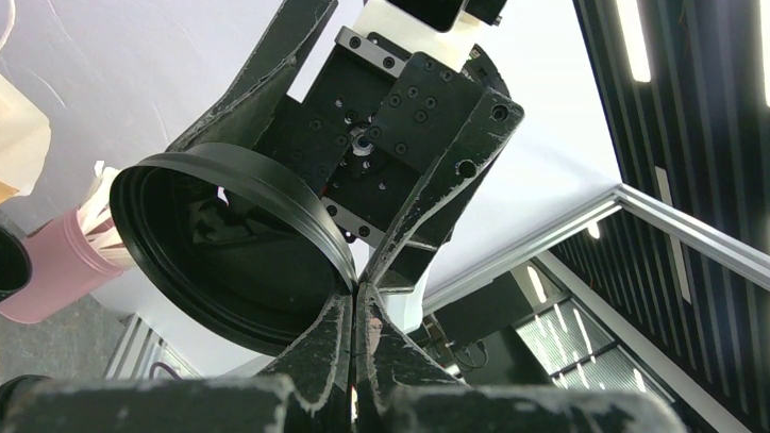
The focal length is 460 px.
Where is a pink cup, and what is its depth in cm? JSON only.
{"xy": [72, 270], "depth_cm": 58.7}
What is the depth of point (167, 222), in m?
0.162
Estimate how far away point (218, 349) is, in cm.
92.1
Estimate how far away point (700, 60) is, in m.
2.040
